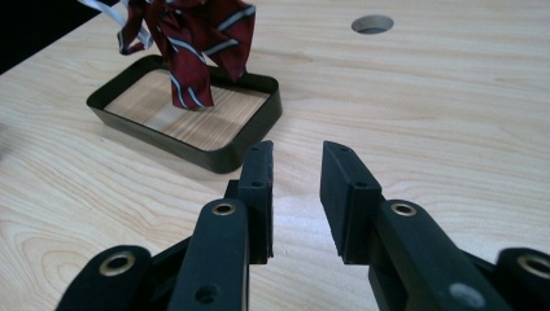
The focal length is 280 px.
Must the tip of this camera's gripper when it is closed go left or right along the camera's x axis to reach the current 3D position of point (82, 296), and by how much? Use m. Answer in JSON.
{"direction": "left", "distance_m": 0.043}

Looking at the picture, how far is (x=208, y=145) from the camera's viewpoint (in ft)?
0.82

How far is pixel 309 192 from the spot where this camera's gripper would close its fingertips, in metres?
0.10

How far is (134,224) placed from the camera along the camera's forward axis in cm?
21.9

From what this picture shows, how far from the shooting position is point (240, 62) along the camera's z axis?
21.7cm

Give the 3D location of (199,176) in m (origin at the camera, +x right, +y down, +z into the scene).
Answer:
(-0.064, 0.018, 0.238)

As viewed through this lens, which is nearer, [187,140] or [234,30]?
[234,30]

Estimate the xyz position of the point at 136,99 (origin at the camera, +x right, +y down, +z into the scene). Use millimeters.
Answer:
(-156, -64, 318)

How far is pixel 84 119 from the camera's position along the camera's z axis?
0.33 meters

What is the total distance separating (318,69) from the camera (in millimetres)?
305

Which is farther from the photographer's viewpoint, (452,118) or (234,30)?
(452,118)

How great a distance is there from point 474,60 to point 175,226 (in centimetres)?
30.8

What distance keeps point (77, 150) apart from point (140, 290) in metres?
0.30

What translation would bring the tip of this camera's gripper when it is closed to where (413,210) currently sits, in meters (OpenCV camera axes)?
(0.025, 0.007, -0.043)

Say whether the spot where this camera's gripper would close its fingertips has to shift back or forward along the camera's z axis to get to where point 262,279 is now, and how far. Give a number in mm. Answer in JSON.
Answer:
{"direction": "forward", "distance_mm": 63}

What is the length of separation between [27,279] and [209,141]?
0.548 feet

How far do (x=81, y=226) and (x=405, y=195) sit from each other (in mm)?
252

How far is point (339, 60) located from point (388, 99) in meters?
0.08

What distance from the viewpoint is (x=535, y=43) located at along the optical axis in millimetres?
266

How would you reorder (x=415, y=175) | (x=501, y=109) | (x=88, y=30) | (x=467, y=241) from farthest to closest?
(x=88, y=30) → (x=501, y=109) → (x=415, y=175) → (x=467, y=241)

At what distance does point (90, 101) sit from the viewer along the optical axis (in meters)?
0.30

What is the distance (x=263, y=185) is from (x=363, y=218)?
1.11 inches

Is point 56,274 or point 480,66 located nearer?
point 56,274

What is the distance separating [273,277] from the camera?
6.89 inches

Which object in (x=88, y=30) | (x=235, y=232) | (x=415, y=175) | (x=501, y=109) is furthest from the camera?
(x=88, y=30)

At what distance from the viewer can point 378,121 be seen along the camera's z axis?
9.48 inches

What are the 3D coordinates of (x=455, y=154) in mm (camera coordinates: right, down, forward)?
(133, 0, 206)
